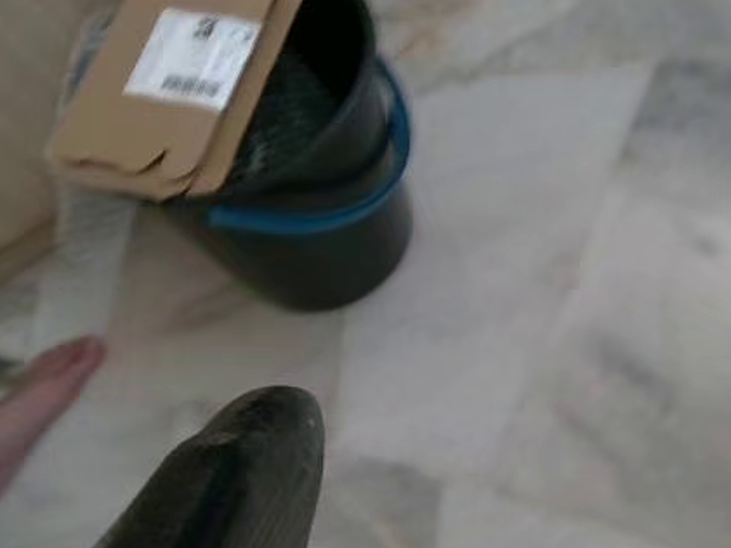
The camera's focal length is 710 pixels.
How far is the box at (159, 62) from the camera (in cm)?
67.1
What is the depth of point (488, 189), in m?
0.886
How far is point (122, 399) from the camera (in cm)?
88.6
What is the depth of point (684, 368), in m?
0.780
